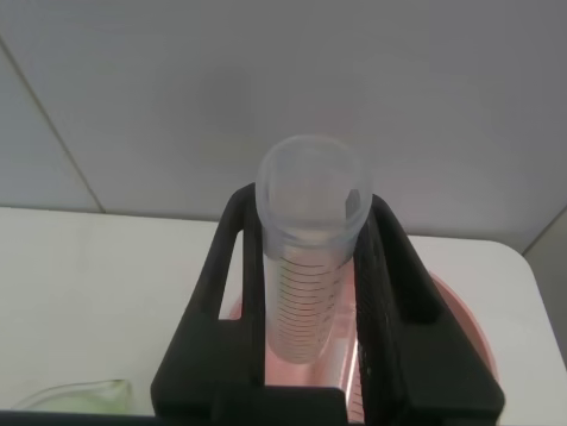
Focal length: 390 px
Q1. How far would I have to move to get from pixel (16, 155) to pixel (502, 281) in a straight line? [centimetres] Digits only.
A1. 41.6

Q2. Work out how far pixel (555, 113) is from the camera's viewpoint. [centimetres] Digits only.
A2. 24.5

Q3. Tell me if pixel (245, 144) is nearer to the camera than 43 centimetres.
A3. Yes

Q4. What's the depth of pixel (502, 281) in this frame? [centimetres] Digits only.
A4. 32.3

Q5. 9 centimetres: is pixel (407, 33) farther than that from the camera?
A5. Yes

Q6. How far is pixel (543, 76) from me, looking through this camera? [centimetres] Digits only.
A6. 22.5

